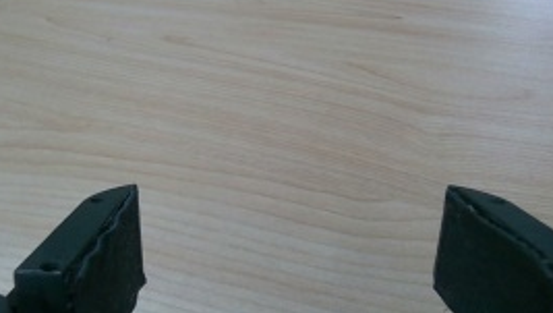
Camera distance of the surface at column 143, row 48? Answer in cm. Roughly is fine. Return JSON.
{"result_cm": 28}
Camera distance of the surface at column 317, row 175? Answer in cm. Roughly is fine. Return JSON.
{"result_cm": 21}
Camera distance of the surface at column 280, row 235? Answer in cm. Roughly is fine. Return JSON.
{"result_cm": 18}
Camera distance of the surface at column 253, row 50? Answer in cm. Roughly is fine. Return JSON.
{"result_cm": 27}
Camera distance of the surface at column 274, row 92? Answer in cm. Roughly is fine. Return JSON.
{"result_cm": 25}
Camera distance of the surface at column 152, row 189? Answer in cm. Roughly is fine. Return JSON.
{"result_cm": 20}
